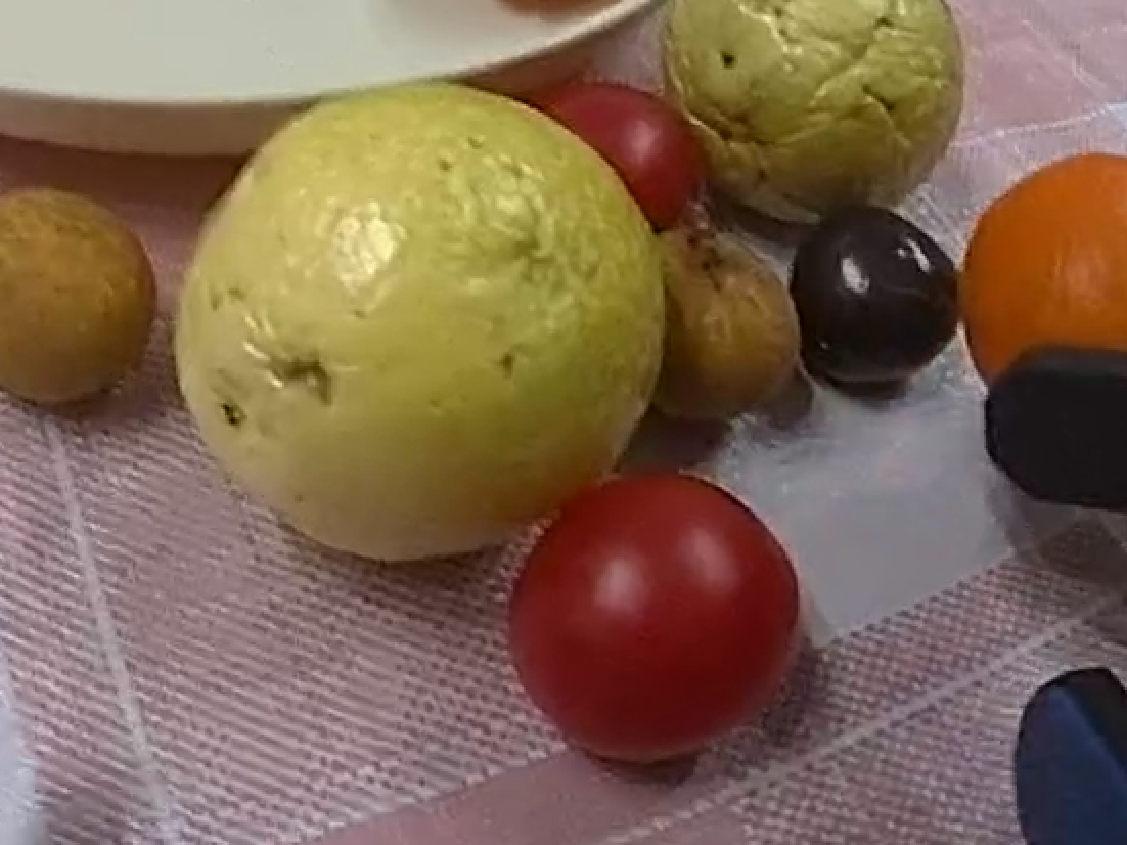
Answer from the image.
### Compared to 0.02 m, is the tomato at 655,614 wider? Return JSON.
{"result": true}

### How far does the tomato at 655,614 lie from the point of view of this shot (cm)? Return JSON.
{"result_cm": 12}

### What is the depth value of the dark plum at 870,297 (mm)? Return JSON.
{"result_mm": 168}

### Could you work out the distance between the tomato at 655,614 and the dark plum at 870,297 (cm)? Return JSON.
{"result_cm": 7}

